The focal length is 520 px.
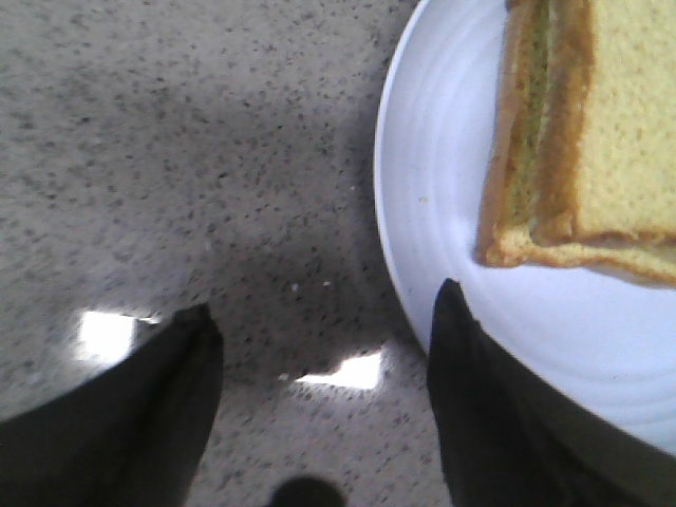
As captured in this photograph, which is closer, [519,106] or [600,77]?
[600,77]

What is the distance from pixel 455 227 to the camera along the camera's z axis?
202mm

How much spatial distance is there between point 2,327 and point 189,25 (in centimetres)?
13.0

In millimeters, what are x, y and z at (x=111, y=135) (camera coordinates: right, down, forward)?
(-85, -35, 195)

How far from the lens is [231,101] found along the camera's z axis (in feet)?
0.662

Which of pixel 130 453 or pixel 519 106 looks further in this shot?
pixel 519 106

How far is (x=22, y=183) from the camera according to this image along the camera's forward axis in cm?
18.9

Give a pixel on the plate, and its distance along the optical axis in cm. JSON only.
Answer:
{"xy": [444, 211], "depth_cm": 20.1}

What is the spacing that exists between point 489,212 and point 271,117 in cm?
9.2

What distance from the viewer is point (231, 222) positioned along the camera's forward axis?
0.198m

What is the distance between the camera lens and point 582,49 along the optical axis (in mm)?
155

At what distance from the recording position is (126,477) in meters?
0.072

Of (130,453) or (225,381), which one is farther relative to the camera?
(225,381)

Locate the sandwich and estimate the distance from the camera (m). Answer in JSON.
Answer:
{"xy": [592, 138], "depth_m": 0.149}

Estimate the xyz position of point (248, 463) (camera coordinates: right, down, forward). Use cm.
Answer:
(-3.3, 8.6, 19.2)

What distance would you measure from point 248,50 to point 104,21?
55mm

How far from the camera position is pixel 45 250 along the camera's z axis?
188mm

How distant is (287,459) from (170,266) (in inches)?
3.32

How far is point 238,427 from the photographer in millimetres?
192
